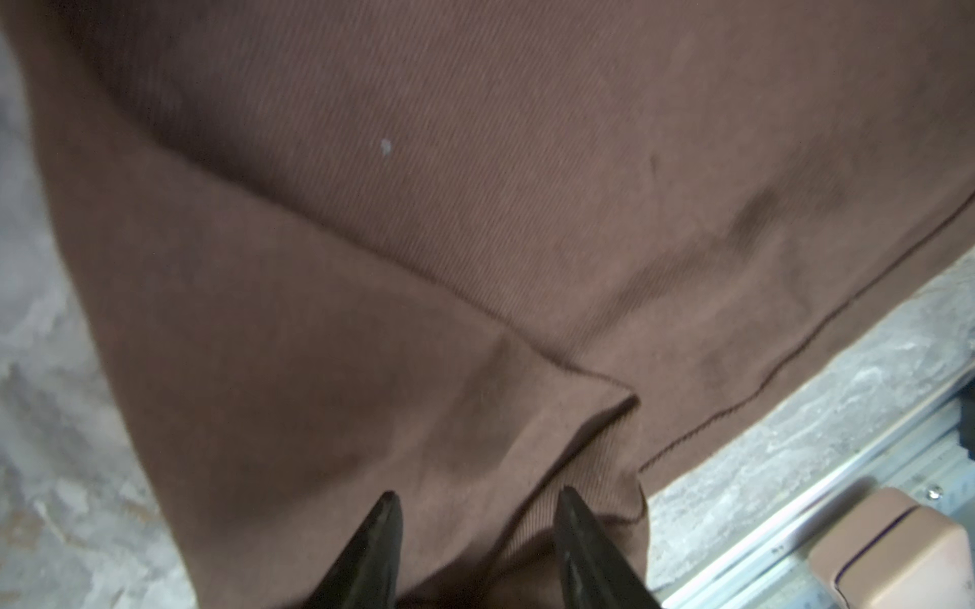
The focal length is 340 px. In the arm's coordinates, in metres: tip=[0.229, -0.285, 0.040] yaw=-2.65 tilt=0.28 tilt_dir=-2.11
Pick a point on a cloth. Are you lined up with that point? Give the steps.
Cloth: at (465, 252)
Spot straight below the gripper: (458, 455)
Gap right in the picture ≈ 0.003 m
Gap up in the picture ≈ 0.063 m
Picture right, in the arm's axes = (cos(yaw), sin(yaw)) = (cos(-2.65), sin(-2.65)) = (-0.882, -0.472)
Picture up, in the arm's axes = (-sin(yaw), cos(yaw)) = (0.472, -0.882)
Move = gap right × picture right + gap up × picture up = 0.003 × (-0.882, -0.472) + 0.063 × (0.472, -0.882) = (0.027, -0.057) m
New position = tip + move = (0.229, -0.285) + (0.027, -0.057) = (0.256, -0.342) m
Distance to move = √(0.027² + (-0.057)²) = 0.063 m
Lined up (within 0.02 m)? 0.063 ≥ 0.02, so no
